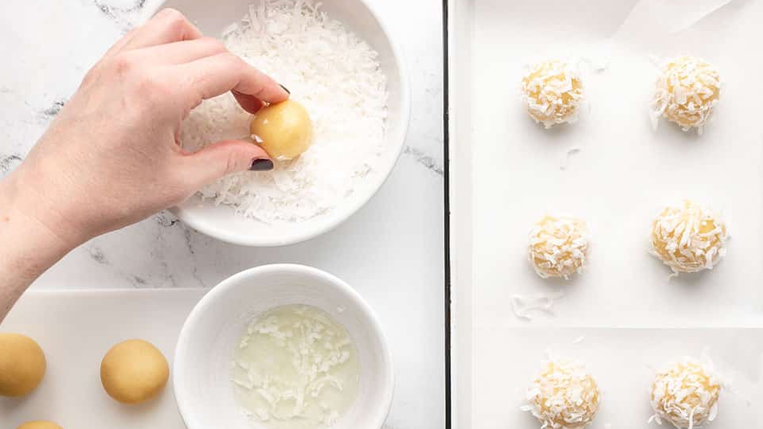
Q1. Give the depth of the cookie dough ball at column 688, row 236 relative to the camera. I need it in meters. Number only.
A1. 0.601

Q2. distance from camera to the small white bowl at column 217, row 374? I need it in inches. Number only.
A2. 24.6

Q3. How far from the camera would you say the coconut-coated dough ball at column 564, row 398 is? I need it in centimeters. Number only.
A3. 60.1

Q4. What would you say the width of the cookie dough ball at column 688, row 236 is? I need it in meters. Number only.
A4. 0.035

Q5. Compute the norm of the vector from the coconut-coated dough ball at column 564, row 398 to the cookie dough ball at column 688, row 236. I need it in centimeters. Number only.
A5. 9.3

